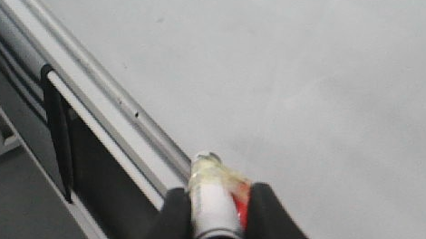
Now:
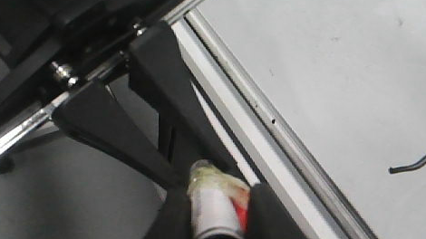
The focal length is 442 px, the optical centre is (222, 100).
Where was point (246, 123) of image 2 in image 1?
[120, 123]
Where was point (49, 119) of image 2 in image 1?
moved
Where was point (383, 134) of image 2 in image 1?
[216, 104]
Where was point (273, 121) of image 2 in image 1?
[136, 115]
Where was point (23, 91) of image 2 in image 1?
moved
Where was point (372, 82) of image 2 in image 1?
[196, 56]
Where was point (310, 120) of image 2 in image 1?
[163, 106]
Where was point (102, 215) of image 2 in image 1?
out of view
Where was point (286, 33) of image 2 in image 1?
[124, 23]
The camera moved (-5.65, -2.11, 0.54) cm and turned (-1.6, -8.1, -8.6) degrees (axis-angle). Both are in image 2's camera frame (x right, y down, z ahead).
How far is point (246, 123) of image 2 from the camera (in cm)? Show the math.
In image 1: (120, 123)
Lens distortion: small
Without the rotation = (120, 123) rotated by (1.6, 8.1, 8.6) degrees = (183, 100)
Disparity in x = 183 - 246 = -63 px
Pixels from centre = 183 - 222 = -39 px
Depth = (focal length × move right - pixels from centre × move ahead) / disparity = (442 × (-5.65) - (-39) × 0.54) / (-63) = (-2497.3 - (-21.06)) / (-63) = -2476.24 / (-63) = 39.3 cm
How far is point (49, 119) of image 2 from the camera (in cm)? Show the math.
In image 1: it moved, so can't triangulate
Depth ≈ 18.0 cm
